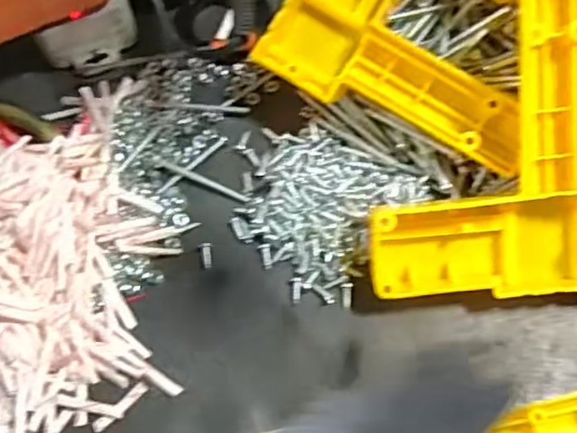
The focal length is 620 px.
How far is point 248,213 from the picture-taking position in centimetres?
33.9

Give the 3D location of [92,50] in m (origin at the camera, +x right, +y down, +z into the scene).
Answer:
(-0.115, -0.096, 0.374)

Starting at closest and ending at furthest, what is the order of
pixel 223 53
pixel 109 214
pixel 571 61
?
pixel 571 61 → pixel 109 214 → pixel 223 53

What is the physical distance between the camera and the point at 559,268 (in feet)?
1.04

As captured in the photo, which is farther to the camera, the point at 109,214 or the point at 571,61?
the point at 109,214

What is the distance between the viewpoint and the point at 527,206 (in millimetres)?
309

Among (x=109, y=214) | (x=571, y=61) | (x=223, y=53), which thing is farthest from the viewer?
(x=223, y=53)

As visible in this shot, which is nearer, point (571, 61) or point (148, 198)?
point (571, 61)

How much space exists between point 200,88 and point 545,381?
0.25 m

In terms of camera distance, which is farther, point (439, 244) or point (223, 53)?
point (223, 53)

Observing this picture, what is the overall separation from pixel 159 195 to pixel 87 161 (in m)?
0.04

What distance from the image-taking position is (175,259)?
0.33 m

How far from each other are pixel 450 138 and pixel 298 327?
4.79 inches

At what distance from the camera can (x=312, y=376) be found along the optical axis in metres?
0.30

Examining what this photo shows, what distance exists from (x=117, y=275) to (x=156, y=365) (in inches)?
2.02

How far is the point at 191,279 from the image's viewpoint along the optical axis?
0.33 m

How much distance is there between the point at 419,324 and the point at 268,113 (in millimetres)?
146

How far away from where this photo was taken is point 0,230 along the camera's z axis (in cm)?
30.8

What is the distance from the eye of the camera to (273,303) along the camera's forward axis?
320 millimetres

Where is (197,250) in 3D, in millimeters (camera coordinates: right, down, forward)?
(-49, 19, 332)

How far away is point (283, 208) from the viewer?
12.88 inches

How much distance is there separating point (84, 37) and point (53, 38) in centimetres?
1.7

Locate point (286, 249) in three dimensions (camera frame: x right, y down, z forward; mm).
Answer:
(-1, 18, 327)
